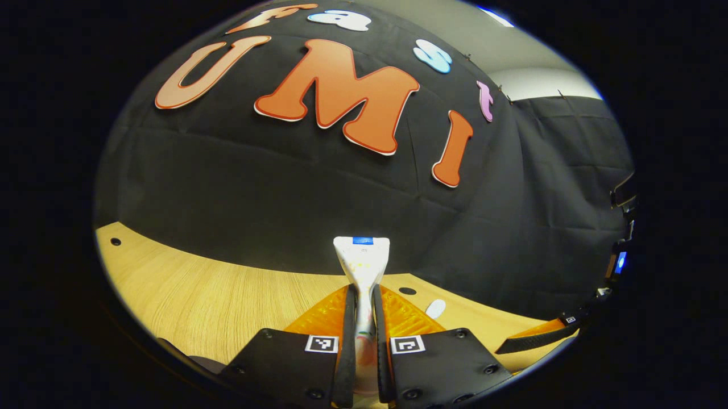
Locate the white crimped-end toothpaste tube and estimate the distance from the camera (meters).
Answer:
(363, 262), 0.128 meters

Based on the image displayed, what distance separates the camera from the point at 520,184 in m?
0.905

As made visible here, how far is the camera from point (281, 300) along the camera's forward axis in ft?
1.169

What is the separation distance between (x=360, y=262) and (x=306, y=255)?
40.4 cm

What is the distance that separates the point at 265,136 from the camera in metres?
0.353

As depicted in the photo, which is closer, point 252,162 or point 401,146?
point 252,162

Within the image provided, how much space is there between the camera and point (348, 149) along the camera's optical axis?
1.505 ft

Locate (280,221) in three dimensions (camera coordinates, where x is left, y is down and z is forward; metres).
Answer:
(0.210, 0.039, 0.424)

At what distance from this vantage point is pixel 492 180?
80.2cm

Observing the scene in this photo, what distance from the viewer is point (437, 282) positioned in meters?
0.805

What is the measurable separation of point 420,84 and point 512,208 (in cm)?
100.8

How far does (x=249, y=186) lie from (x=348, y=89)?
38.6 cm

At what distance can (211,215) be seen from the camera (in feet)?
1.105

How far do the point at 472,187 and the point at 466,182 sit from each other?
6.9 centimetres

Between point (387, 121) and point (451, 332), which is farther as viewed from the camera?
point (387, 121)

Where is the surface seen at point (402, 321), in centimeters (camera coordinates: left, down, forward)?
(-2.1, 7.0, 7.9)

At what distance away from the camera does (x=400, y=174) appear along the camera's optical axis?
55.6 centimetres

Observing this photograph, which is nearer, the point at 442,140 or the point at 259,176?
the point at 259,176
